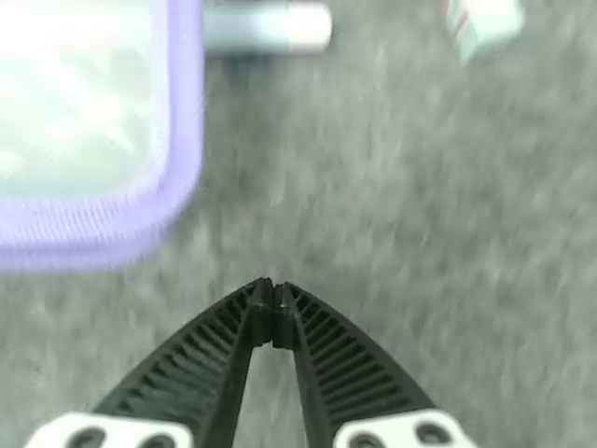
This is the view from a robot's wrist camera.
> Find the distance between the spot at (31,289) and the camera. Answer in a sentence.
The distance between the lens and the spot at (31,289) is 13.3 cm.
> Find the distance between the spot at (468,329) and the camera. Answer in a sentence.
The distance between the lens and the spot at (468,329) is 13.9 cm.
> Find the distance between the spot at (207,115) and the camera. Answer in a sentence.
The distance between the lens and the spot at (207,115) is 14.4 cm.
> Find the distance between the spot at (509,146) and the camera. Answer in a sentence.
The distance between the lens and the spot at (509,146) is 14.9 cm.
